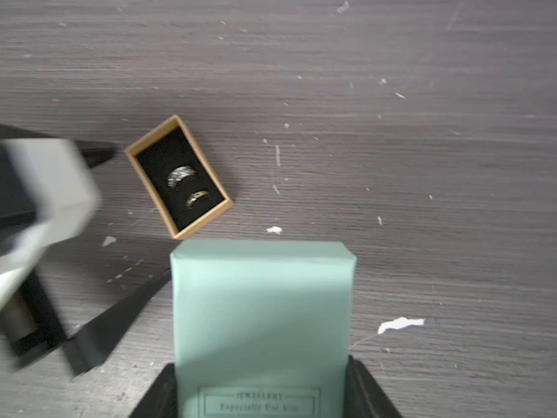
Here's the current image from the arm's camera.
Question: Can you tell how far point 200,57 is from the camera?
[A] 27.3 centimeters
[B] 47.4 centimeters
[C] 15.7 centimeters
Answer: A

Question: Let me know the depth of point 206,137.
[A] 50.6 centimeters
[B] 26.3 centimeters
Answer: B

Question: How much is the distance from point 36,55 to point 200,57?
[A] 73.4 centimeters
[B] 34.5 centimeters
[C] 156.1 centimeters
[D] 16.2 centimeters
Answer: D

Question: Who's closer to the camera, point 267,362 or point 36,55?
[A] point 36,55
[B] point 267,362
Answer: B

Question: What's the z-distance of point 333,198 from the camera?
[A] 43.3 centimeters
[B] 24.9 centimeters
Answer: B

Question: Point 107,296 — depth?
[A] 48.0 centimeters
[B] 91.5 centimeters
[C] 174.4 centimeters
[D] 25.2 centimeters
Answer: D

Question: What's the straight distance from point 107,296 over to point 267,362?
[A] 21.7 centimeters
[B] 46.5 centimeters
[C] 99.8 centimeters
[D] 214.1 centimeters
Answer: A

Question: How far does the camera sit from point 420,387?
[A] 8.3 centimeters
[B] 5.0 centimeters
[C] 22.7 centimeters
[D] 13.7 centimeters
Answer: C

